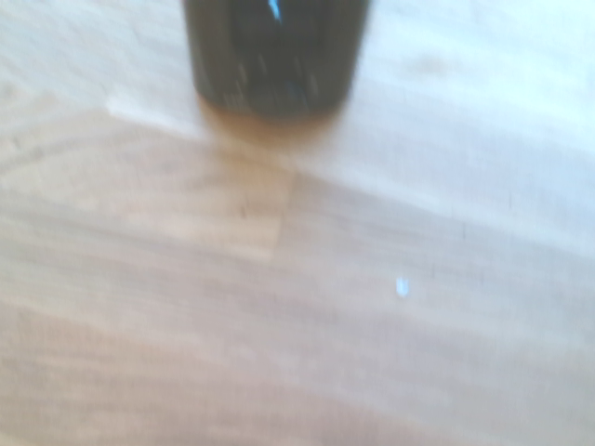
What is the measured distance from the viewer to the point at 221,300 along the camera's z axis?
0.830 ft

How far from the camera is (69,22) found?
293mm

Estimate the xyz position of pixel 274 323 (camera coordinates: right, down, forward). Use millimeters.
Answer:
(-11, 47, 252)

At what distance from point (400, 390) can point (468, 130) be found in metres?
0.14

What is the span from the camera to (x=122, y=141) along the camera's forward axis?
0.27 meters

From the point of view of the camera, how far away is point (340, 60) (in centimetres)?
25.2

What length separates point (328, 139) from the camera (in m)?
0.28

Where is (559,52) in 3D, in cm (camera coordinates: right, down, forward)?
(14.4, -9.2, 31.4)

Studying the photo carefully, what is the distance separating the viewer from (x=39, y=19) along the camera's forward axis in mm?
293

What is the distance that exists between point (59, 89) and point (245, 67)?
101 millimetres

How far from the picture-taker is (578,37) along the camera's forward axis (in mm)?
319

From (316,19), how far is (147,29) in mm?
115

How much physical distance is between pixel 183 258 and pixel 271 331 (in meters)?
0.05

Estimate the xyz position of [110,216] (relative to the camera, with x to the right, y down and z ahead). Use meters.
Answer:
(-0.087, -0.001, 0.260)

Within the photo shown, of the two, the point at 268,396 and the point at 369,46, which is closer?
the point at 268,396

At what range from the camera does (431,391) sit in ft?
0.82

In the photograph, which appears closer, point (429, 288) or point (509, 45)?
point (429, 288)

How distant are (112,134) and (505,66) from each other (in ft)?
0.69

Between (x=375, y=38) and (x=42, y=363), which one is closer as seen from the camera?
(x=42, y=363)

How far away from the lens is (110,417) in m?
0.23

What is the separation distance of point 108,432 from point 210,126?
146 millimetres
